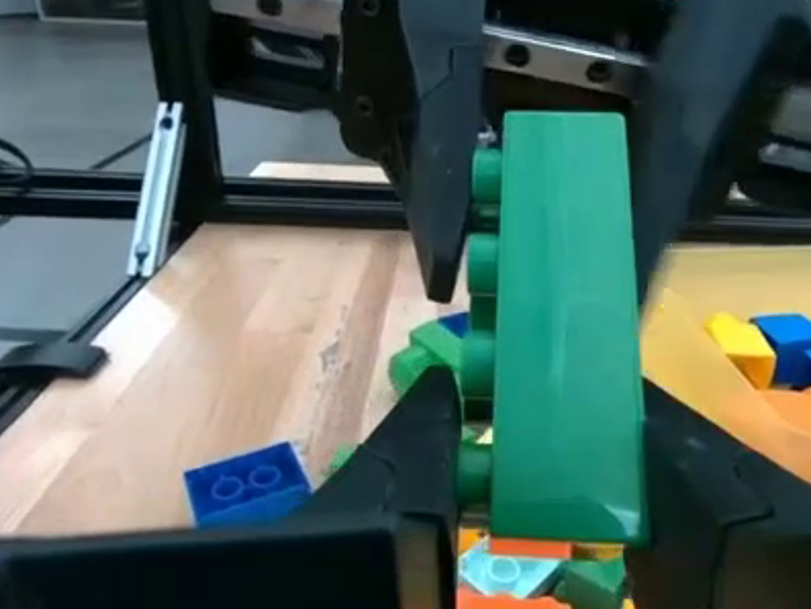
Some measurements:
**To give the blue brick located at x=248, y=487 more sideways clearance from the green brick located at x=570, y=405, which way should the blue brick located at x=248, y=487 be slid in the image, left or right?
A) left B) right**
A

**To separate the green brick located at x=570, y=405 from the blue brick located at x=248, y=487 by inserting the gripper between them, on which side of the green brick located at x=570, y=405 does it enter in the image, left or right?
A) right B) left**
B

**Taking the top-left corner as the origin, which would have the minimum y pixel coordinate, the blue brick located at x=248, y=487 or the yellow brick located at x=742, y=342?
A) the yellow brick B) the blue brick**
A

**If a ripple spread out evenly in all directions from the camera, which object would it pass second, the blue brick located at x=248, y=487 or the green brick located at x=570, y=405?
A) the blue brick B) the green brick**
A

